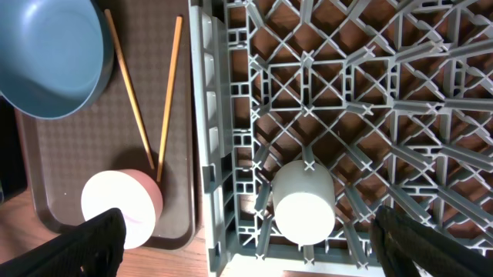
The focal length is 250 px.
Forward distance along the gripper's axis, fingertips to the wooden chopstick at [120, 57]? About 30.5 cm
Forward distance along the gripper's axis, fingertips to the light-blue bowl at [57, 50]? About 33.2 cm
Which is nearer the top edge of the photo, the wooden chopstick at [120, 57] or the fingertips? The wooden chopstick at [120, 57]
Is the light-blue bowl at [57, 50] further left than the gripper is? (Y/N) Y
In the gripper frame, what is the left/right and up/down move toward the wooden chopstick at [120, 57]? Left: 18.3 cm and up: 2.7 cm
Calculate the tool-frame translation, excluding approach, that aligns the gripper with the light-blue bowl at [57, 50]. Left: 29.2 cm and up: 3.5 cm
